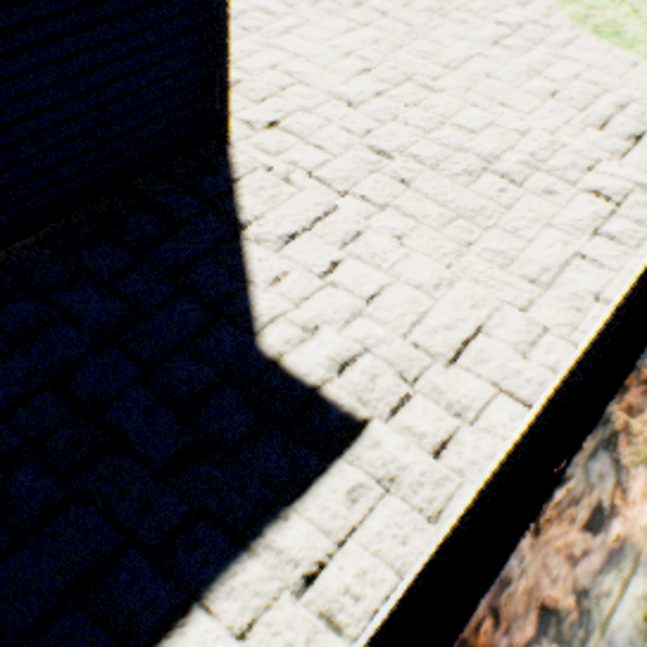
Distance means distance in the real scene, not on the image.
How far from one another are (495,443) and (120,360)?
2579 mm

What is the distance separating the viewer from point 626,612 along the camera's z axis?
0.75 metres

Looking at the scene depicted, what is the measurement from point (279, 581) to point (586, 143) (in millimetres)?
5445

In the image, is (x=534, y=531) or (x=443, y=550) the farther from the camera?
(x=534, y=531)

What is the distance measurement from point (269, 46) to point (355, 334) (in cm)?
441

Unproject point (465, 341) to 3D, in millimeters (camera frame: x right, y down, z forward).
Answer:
(1066, 105, 5640)

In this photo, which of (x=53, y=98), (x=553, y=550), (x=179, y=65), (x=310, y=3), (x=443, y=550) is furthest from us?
(x=310, y=3)

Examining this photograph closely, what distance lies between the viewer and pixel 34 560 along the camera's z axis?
440 cm

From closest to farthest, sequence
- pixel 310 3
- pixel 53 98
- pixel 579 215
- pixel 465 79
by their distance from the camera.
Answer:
pixel 53 98
pixel 579 215
pixel 465 79
pixel 310 3

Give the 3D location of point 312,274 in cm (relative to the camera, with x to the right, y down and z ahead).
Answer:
(-7, -41, 601)

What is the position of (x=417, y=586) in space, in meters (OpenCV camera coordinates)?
(0.11, 0.29, 0.89)

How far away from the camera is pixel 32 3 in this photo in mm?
4948

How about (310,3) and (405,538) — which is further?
(310,3)

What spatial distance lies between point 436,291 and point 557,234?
55.8 inches

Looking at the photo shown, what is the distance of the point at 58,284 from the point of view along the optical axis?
18.9ft

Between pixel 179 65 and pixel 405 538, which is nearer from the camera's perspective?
pixel 405 538

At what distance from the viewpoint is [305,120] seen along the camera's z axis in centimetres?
749

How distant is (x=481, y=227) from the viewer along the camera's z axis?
6.55m

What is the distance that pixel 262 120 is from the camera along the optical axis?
293 inches

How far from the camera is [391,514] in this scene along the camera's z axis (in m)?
4.68

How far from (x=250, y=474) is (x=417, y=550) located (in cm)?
109

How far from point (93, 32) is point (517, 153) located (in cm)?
411

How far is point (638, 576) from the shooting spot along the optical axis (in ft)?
2.55
